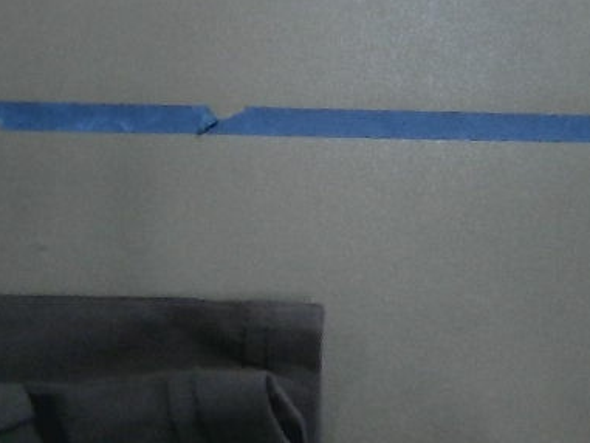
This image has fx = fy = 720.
What's the straight distance from the spot at column 544, row 0 over to the spot at column 268, row 437? Give it in cm. I get 17.6 cm.
How far from the camera would you say the spot at column 104, row 403 is? Give it in cm. Somewhere near 18.7 cm.
What's the camera depth reading for the spot at column 544, row 0? Give it in cm. 25.0 cm, roughly.
Need depth of the spot at column 409, row 353 from the camera. Give it in cm. 20.7 cm from the camera.
What's the depth to the spot at column 469, row 409? Give it in cm. The camera is 20.3 cm from the spot at column 469, row 409.
